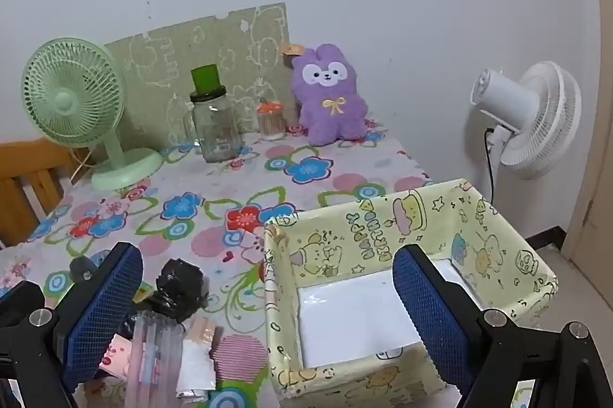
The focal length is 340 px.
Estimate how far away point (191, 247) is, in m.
0.428
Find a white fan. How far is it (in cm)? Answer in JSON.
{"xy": [537, 110], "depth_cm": 56.2}
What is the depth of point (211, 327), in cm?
27.6
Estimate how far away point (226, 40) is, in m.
0.711
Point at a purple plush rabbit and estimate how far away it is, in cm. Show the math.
Position in the image: (325, 80)
Endpoints: (300, 102), (356, 87)
Span in the image = sqrt((356 - 300)**2 + (102 - 87)**2) = 58 px
Real span ~ 11.9 cm
Distance from the camera = focal length * real span / span in the image = 340 * 11.9 / 58 = 69.8 cm
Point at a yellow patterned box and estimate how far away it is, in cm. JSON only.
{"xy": [352, 240], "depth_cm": 29.1}
